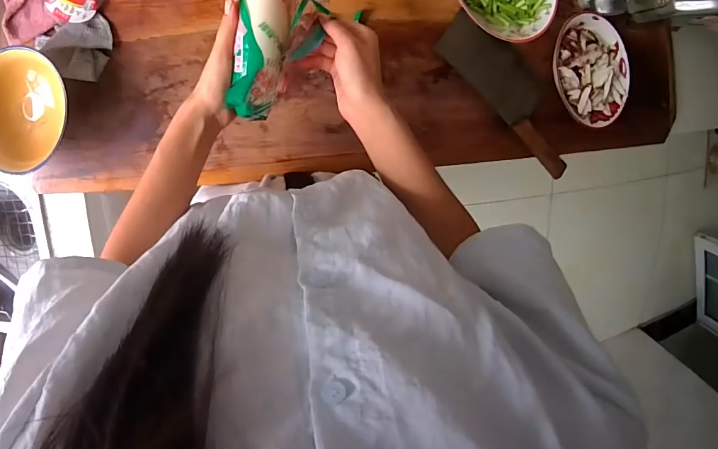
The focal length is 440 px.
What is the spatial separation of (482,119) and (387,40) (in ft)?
0.58

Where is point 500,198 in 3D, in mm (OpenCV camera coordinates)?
(569, -84, 1677)

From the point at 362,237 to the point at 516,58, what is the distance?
1.564 ft

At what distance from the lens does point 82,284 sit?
10.69 inches

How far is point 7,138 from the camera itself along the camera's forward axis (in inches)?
17.26

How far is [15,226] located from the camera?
68.5cm

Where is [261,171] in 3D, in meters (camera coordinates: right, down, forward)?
(-0.132, -0.072, 0.575)

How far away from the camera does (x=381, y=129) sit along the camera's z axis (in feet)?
1.28

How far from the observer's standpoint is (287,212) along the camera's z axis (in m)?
0.33

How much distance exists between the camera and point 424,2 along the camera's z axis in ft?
1.82

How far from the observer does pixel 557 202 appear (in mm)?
1642

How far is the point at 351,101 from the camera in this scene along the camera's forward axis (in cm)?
39.0

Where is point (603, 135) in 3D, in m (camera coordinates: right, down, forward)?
(0.450, -0.133, 0.684)

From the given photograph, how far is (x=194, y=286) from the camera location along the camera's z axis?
23.6cm

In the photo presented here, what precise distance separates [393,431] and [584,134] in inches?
26.21
